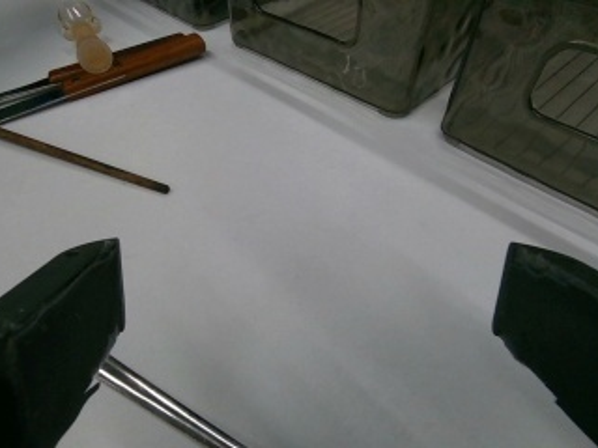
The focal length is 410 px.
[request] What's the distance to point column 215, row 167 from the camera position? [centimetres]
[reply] It's roughly 20.5 cm from the lens.
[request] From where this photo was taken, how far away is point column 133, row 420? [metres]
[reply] I'd estimate 0.126 m.
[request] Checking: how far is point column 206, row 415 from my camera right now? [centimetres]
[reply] Close to 12.8 cm.
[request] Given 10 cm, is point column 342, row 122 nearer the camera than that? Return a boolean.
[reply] False
